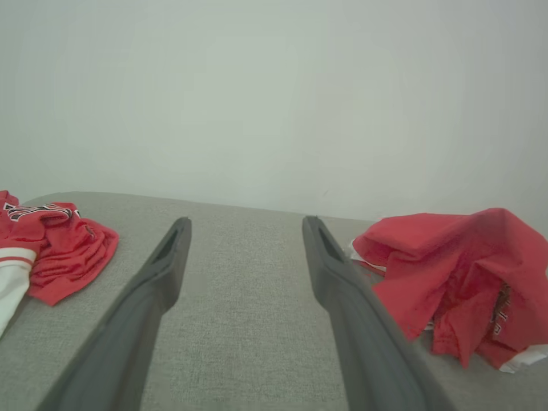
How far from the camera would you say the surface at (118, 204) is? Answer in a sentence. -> Seen from the camera, the surface at (118, 204) lies at a depth of 45.1 centimetres.
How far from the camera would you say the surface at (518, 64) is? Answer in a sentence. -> Seen from the camera, the surface at (518, 64) lies at a depth of 67.3 centimetres.
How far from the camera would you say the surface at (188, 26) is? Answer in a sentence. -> Seen from the camera, the surface at (188, 26) lies at a depth of 55.7 centimetres.
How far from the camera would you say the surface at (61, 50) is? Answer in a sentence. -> Seen from the camera, the surface at (61, 50) lies at a depth of 53.2 centimetres.
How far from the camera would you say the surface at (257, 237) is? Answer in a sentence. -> Seen from the camera, the surface at (257, 237) lies at a depth of 41.2 centimetres.
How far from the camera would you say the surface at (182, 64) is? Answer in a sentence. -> Seen from the camera, the surface at (182, 64) lies at a depth of 58.0 centimetres.
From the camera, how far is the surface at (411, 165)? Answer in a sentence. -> From the viewpoint of this photo, the surface at (411, 165) is 73.1 centimetres away.
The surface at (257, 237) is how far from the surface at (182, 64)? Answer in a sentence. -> Measured in 3D, the distance from the surface at (182, 64) to the surface at (257, 237) is 42.5 centimetres.
